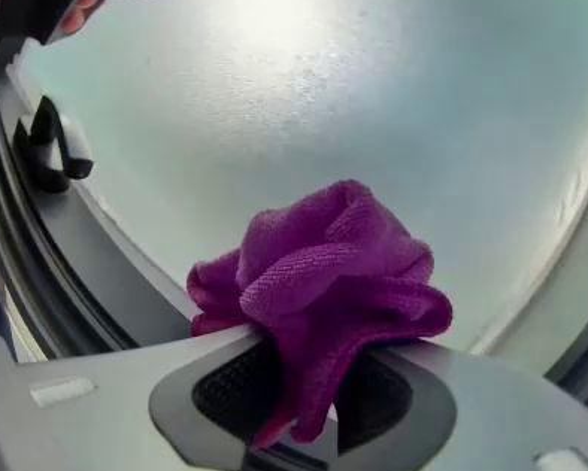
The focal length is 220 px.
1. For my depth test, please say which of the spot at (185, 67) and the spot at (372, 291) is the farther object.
The spot at (185, 67) is the more distant one.
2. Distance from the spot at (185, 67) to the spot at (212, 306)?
Somewhere around 0.144 m.
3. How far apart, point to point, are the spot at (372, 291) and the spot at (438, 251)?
Around 0.055 m, point to point.
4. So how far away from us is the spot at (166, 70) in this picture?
The depth is 0.118 m.
